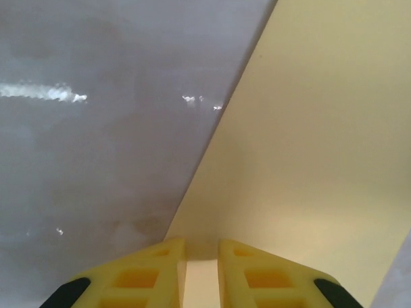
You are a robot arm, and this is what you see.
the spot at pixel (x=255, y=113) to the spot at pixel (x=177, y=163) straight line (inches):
1
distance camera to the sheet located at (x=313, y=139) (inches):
4
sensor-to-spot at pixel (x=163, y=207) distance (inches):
3
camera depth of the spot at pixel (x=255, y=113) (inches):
3
